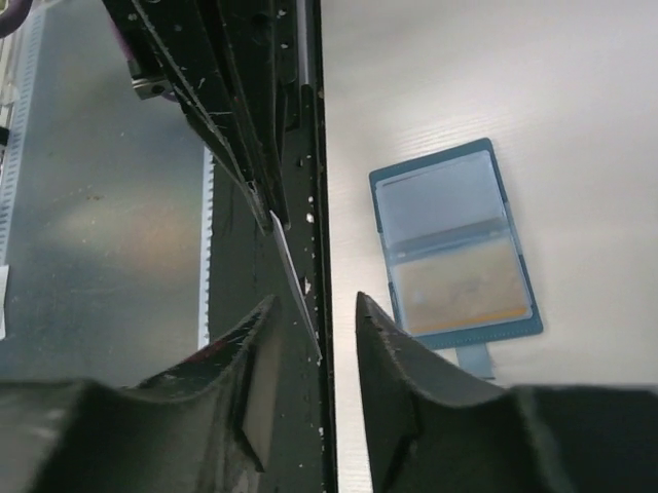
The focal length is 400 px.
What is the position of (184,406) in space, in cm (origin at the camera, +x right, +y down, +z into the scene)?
(-1.2, 1.3, 3.2)

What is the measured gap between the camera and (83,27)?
59.2 cm

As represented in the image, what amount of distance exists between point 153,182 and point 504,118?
0.371 m

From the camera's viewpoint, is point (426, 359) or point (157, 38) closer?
point (426, 359)

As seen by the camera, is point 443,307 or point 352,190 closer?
point 443,307

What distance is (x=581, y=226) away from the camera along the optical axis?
11.23 inches

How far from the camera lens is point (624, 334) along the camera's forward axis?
261 millimetres

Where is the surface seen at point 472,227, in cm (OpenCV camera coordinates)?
(11.0, -1.7, 30.9)

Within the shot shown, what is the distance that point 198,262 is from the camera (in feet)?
1.354

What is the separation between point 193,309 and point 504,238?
0.294 m

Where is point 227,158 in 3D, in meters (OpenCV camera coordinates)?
(-0.047, -0.042, 0.186)

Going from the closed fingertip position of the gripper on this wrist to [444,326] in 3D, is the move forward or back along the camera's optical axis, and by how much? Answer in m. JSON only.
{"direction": "forward", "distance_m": 0.153}

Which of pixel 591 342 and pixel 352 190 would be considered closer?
pixel 591 342

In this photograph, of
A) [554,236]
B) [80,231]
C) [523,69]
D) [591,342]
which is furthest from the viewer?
[80,231]

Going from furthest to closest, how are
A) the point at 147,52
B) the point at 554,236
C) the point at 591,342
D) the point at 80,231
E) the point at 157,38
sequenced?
the point at 80,231 > the point at 554,236 > the point at 591,342 > the point at 147,52 > the point at 157,38

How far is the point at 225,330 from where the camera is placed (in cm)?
37.8

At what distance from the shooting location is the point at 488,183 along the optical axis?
0.315m

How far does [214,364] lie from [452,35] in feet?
1.237

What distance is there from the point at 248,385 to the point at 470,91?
34.0 centimetres

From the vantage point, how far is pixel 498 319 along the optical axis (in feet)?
0.946

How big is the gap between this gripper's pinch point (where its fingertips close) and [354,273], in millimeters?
199

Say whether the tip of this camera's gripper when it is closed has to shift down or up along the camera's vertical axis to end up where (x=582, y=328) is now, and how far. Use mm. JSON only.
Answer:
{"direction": "down", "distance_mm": 33}

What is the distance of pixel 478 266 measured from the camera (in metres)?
0.300

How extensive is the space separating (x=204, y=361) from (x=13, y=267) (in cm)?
60.0

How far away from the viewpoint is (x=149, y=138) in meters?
0.481

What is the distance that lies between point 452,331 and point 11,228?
1.964 ft

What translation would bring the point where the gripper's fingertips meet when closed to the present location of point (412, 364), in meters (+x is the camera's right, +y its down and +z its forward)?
(0.021, 0.003, -0.068)
